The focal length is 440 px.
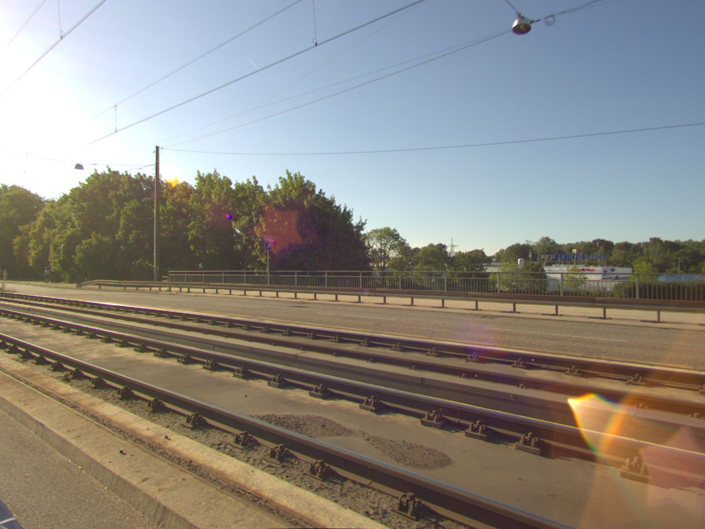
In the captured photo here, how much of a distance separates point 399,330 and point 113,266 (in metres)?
41.8

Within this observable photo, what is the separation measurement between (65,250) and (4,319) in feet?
135

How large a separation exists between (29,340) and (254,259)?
75.9ft

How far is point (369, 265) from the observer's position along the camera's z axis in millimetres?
33901

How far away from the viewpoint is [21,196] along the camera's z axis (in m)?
75.2

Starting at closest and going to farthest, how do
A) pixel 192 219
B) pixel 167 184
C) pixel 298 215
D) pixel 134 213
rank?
pixel 298 215 → pixel 192 219 → pixel 134 213 → pixel 167 184

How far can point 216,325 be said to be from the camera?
36.5 feet

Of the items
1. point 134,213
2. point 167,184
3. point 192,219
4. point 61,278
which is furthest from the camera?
point 61,278

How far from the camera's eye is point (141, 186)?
44731 millimetres

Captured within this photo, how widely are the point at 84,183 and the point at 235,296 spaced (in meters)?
36.0

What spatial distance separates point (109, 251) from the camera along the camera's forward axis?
137ft

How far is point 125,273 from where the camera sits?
134 ft

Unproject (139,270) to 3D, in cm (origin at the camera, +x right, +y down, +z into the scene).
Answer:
(-1953, 53, 3896)

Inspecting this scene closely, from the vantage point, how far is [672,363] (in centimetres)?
669

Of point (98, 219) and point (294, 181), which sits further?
point (98, 219)

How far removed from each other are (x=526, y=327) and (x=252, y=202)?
2866cm

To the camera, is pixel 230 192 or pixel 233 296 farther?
pixel 230 192

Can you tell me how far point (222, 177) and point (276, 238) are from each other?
1669 cm

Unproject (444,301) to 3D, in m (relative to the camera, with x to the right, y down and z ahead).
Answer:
(3.54, 1.41, 17.40)

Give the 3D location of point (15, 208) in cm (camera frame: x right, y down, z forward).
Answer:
(-5938, -961, 7330)

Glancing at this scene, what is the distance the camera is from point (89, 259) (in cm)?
4289

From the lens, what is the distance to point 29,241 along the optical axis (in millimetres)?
63782

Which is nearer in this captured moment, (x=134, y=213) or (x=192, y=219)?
(x=192, y=219)
